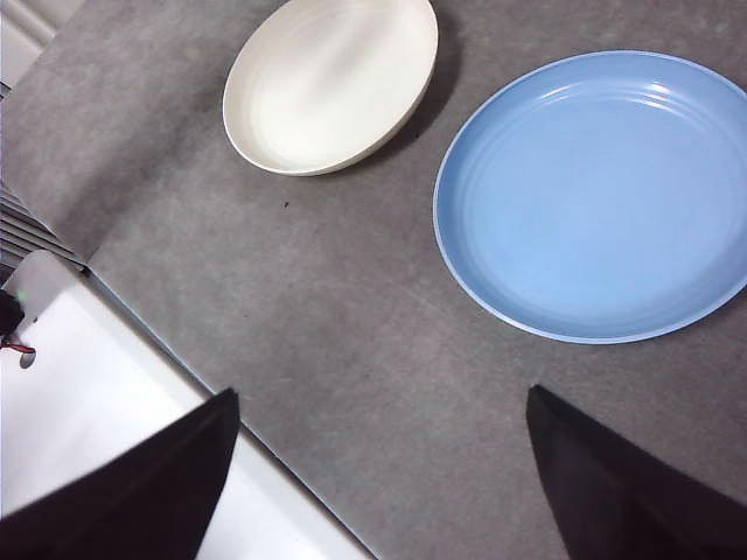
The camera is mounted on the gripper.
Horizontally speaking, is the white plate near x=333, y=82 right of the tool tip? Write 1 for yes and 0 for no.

0

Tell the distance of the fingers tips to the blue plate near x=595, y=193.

Roughly 10.8 in.

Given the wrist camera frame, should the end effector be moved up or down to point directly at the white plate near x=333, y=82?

Up.

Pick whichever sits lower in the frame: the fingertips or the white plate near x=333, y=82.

The fingertips.

